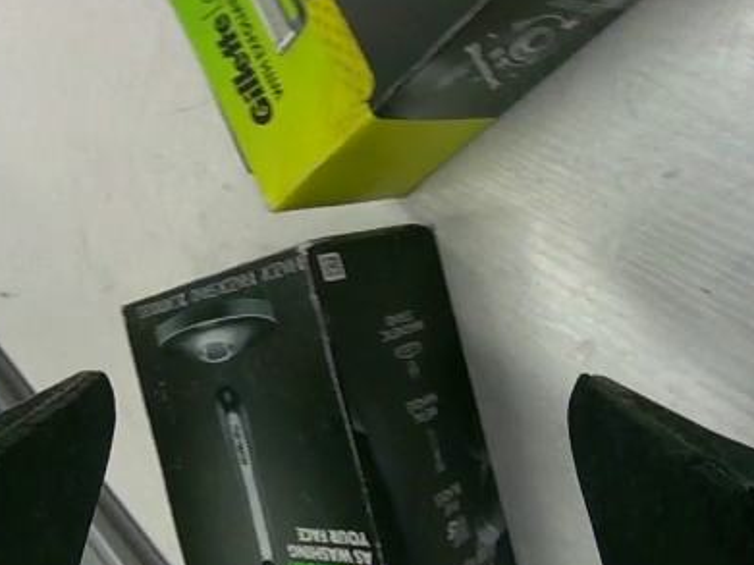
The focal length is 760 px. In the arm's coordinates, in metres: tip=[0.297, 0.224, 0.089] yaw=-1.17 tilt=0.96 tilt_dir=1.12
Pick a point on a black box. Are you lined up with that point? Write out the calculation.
Black box: pixel (330, 483)
Spot straight below the gripper: (541, 305)
Offset right in the picture ≈ -0.029 m
Offset up in the picture ≈ -0.044 m
Picture right, in the arm's axes = (cos(yaw), sin(yaw)) = (cos(-1.17), sin(-1.17)) = (0.390, -0.921)
Picture up, in the arm's axes = (-sin(yaw), cos(yaw)) = (0.921, 0.390)
Move = offset right × picture right + offset up × picture up = -0.029 × (0.390, -0.921) + (-0.044) × (0.921, 0.390) = (-0.052, 0.010) m
Target = tip + move = (0.297, 0.224) + (-0.052, 0.010) = (0.245, 0.234) m
Length of the move = √((-0.052)² + 0.010²) = 0.053 m
Lined up (within 0.02 m)? 0.053 ≥ 0.02, so no
